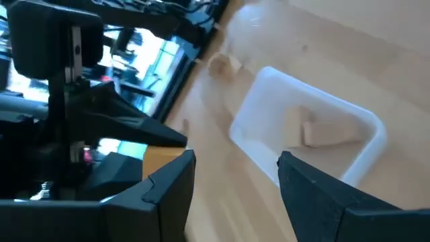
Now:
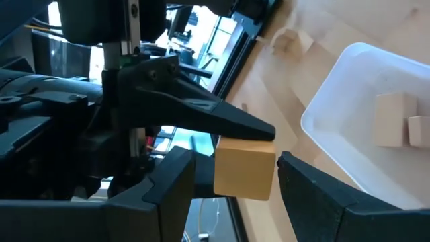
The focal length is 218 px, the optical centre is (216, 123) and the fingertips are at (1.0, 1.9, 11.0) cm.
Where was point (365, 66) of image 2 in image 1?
[275, 86]
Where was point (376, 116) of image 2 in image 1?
[284, 124]
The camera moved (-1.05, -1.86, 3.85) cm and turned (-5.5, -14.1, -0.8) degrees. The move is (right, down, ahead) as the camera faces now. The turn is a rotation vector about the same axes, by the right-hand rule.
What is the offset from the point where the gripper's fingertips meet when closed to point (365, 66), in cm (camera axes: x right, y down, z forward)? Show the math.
Same point in image 1: (275, 86)
Lens distortion: small, but there's too little parallax to triangulate reliably
Estimated depth ~ 28.1 cm
Right of the camera ~ 19.4 cm
Down from the camera ~ -7.4 cm
From the fingertips = (right, down, depth) - fingertips = (19.4, -7.4, 28.1) - (1.0, 1.9, 11.0) = (18.4, -9.3, 17.1) cm
Would closing now pinch that exact spot? no
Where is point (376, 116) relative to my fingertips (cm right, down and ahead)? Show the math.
Same point in image 1: (284, 124)
Lens distortion: small, but there's too little parallax to triangulate reliably
Estimated depth ~ 26.6 cm
Right of the camera ~ 19.7 cm
Down from the camera ~ -0.9 cm
From the fingertips = (right, down, depth) - fingertips = (19.7, -0.9, 26.6) - (1.0, 1.9, 11.0) = (18.7, -2.8, 15.6) cm
Would closing now pinch that exact spot? no
